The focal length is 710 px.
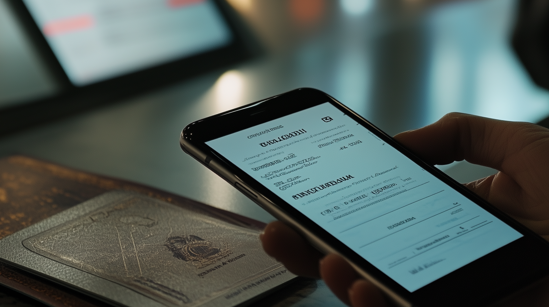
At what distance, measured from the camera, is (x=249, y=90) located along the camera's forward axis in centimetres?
86

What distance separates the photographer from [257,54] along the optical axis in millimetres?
1002

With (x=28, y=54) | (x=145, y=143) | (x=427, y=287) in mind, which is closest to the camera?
(x=427, y=287)

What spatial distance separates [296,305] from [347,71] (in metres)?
0.57

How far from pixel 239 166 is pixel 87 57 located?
0.50 meters

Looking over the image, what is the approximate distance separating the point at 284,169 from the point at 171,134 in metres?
0.32

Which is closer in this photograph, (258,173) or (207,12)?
(258,173)

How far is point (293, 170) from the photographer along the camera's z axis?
405 millimetres

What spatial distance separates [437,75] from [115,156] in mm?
463

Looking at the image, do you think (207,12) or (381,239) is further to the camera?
(207,12)

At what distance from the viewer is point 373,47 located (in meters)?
1.05

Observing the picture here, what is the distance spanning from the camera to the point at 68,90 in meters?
0.79

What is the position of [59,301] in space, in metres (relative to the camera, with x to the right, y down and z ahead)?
(-0.11, 0.08, 0.37)

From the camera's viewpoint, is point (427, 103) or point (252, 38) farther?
point (252, 38)

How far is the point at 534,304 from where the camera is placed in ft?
1.23

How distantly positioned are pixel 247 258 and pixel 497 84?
61 centimetres

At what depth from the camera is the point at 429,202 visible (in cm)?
41

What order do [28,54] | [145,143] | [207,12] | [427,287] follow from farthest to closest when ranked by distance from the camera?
1. [28,54]
2. [207,12]
3. [145,143]
4. [427,287]

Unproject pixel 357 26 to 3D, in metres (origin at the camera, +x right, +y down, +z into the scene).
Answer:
(0.15, -0.24, 1.31)

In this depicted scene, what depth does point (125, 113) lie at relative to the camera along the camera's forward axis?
768mm

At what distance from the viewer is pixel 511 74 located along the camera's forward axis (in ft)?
3.14

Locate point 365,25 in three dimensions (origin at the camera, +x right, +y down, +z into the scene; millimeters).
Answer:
(168, -237, 1308)
